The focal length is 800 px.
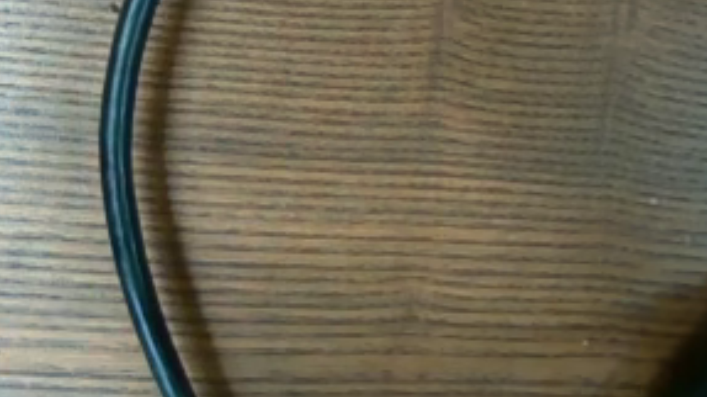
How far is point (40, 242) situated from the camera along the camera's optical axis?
0.503 feet

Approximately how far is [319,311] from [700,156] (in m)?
0.09

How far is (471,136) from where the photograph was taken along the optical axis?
6.28 inches

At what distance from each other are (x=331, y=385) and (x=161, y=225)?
0.05 meters

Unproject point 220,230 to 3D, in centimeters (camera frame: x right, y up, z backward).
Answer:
(-2.6, -0.6, -15.7)

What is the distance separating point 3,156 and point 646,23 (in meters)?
0.13

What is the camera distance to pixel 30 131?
0.15 meters

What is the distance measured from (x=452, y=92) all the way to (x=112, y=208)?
6.8 centimetres

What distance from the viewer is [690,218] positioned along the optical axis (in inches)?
6.59

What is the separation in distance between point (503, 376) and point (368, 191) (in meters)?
0.05

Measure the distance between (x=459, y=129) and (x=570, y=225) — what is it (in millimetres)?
31

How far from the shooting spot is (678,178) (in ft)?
0.54

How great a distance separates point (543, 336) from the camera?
167mm

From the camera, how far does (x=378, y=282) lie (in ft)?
0.53

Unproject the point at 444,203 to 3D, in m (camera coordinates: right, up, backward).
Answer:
(0.018, -0.001, -0.161)

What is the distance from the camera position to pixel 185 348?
0.522 ft

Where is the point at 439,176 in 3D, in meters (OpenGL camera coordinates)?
(0.017, 0.004, -0.160)

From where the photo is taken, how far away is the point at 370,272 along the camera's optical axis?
0.16m
